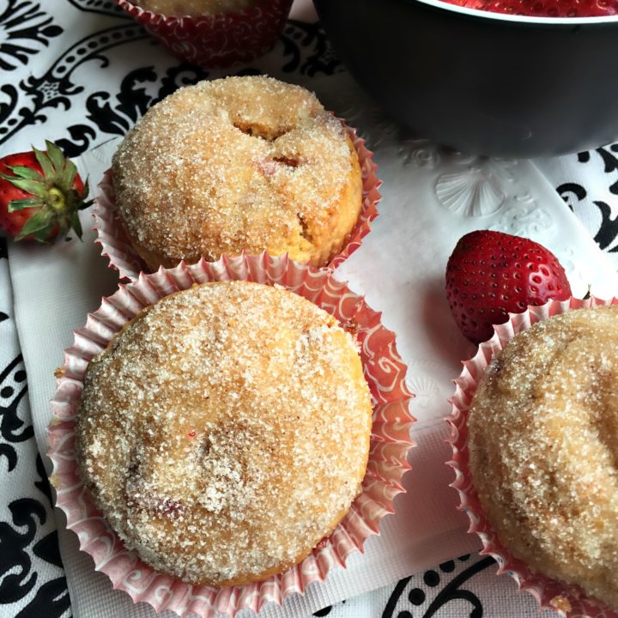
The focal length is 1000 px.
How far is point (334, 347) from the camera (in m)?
0.21
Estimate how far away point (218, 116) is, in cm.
24.3
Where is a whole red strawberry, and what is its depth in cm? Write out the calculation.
Position in the image: (499, 280)
Endpoints: (446, 297), (558, 262)
Apparent size = √((558 - 446)² + (297 - 262)²) = 117 px
Real size ≈ 2.7 cm
Depth = focal length · real size / apparent size = 1000 · 2.7 / 117 = 23.1 cm
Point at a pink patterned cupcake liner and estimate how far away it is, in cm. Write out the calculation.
Position in the image: (136, 265)
Endpoints: (98, 237), (378, 196)
Apparent size = √((378 - 98)² + (237 - 196)²) = 283 px
Real size ≈ 7.2 cm
Depth = focal length · real size / apparent size = 1000 · 7.2 / 283 = 25.4 cm
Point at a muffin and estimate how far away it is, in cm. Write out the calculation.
Position in the image: (225, 431)
Endpoints: (150, 565), (299, 297)
Apparent size = √((299 - 150)² + (565 - 297)²) = 307 px
Real size ≈ 6.3 cm
Depth = focal length · real size / apparent size = 1000 · 6.3 / 307 = 20.5 cm
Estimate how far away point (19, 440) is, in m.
0.23
